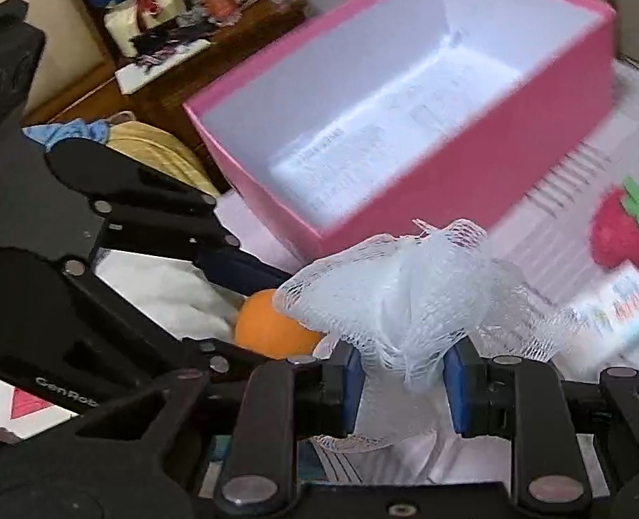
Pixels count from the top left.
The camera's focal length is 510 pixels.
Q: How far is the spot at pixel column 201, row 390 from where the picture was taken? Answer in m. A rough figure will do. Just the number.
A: 0.09
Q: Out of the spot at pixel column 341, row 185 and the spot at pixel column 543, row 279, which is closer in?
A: spot at pixel column 543, row 279
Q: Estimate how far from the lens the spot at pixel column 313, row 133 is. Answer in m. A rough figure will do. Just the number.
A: 0.48
